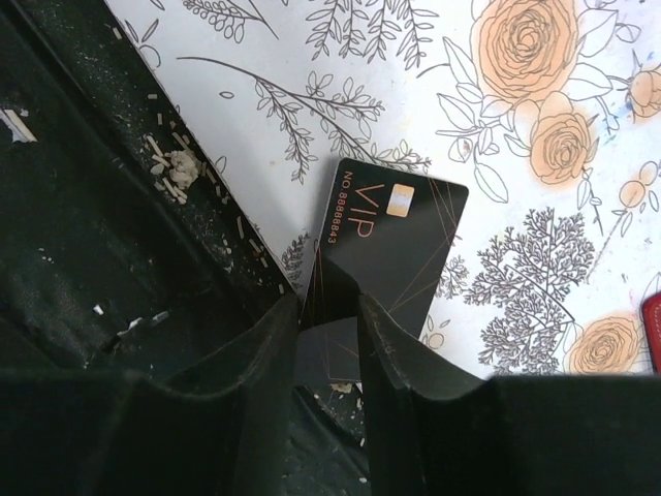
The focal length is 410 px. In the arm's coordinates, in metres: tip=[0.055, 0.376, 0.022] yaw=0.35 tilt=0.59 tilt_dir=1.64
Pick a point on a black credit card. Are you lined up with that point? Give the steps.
Black credit card: at (390, 221)
Spot straight below the gripper: (325, 302)
Error right in the picture ≈ 0.023 m
Error up in the picture ≈ 0.031 m
Picture right, in the arm's axes = (cos(yaw), sin(yaw)) = (cos(0.35), sin(0.35)) = (0.939, 0.343)
Picture up, in the arm's axes = (-sin(yaw), cos(yaw)) = (-0.343, 0.939)
Move = error right × picture right + error up × picture up = 0.023 × (0.939, 0.343) + 0.031 × (-0.343, 0.939) = (0.011, 0.037) m
Goal = tip + move = (0.055, 0.376) + (0.011, 0.037) = (0.066, 0.413) m
Distance to move = √(0.011² + 0.037²) = 0.039 m
Lined up (within 0.02 m)? 0.039 ≥ 0.02, so no
